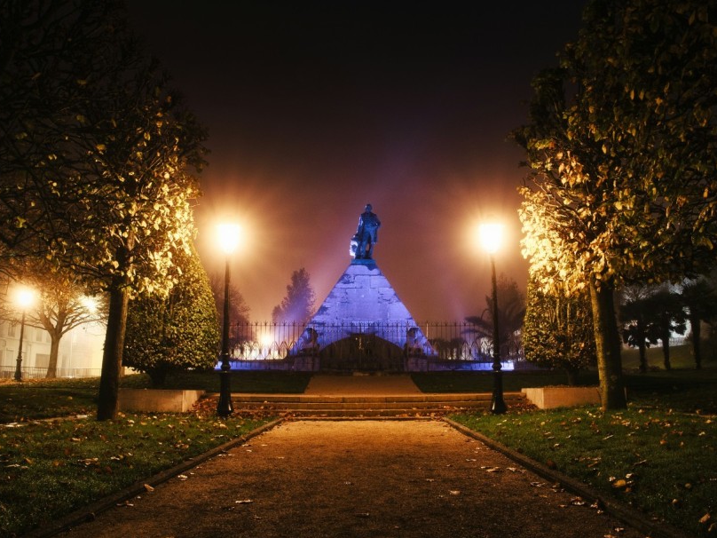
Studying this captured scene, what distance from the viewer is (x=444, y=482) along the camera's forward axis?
24.7 ft

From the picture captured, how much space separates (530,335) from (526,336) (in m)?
0.16

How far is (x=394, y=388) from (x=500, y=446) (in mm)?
11053

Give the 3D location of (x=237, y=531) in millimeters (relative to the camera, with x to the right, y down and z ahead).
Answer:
(-1156, 2506, 5287)

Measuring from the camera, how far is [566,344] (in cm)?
1792

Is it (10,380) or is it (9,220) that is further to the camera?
(10,380)

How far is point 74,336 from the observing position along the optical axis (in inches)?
3094

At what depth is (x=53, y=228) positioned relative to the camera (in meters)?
9.25

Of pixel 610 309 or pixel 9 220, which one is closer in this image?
pixel 9 220

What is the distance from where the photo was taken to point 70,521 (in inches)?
211

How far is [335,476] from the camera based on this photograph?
8.04 metres

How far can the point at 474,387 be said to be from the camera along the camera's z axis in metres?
21.4

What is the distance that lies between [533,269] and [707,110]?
24.6 ft

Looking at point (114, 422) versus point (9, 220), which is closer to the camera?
point (9, 220)

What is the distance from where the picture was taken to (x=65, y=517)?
5464 millimetres

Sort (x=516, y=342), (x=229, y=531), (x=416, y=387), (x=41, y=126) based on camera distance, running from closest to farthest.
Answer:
(x=229, y=531)
(x=41, y=126)
(x=416, y=387)
(x=516, y=342)

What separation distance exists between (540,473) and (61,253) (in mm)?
9017

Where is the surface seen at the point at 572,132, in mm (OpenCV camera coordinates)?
(4166, -2645, 10685)

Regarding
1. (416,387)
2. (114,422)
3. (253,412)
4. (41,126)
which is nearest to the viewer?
(41,126)

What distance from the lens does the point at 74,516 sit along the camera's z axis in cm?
549

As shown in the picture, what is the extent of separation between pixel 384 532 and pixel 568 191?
1067 centimetres

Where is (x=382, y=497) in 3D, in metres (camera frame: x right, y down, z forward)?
(0.29, 2.77, 6.68)

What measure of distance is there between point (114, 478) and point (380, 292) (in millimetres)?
24839
